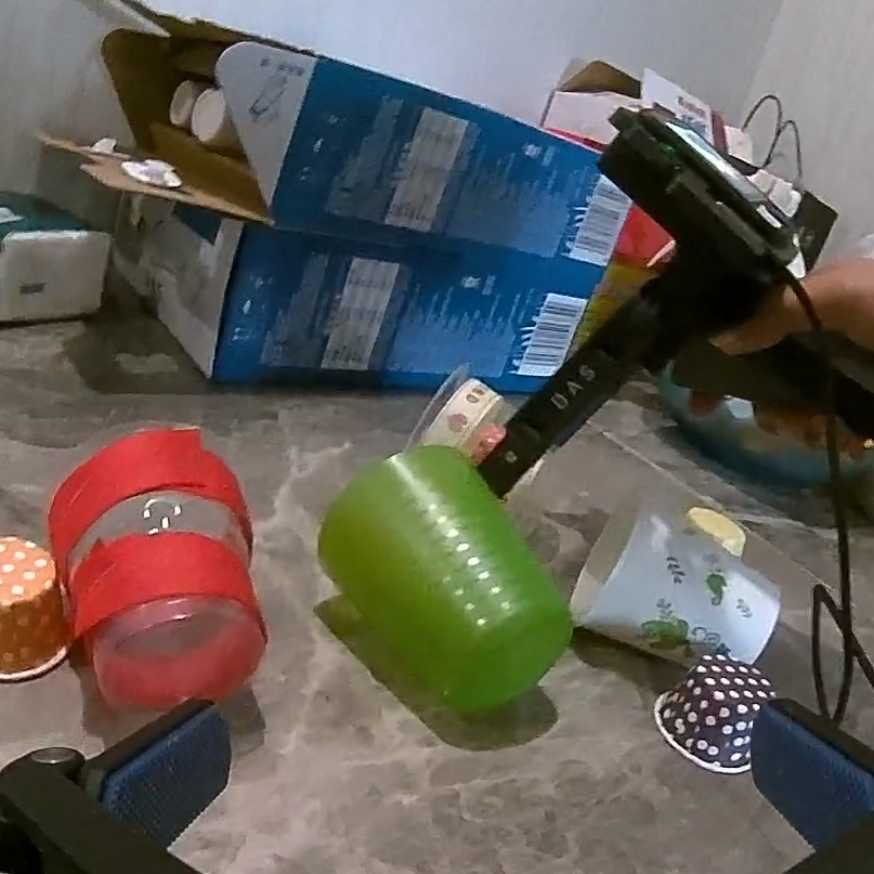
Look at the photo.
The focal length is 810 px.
Query: Seen from the camera, does the orange dotted cupcake cup seen at (3, 625) have to move closer or farther to get over to the white paper cup seen at (660, 586)?
[A] farther [B] closer
Result: [A]
Query: Where is the white paper cup seen at (660, 586) relative to the green plastic cup seen at (419, 542) in the image, left or right?
[A] left [B] right
Result: [B]
Query: Toward the green plastic cup seen at (419, 542), how far does the orange dotted cupcake cup seen at (3, 625) need to go in each camera direction: left/right, up/down, forward/back?
[A] 12.5 centimeters right, then 2.5 centimeters up, then 6.1 centimeters forward [B] 12.5 centimeters right, then 2.5 centimeters down, then 6.1 centimeters forward [C] 12.5 centimeters left, then 2.5 centimeters down, then 6.1 centimeters forward [D] 12.5 centimeters left, then 2.5 centimeters up, then 6.1 centimeters forward
Result: [A]
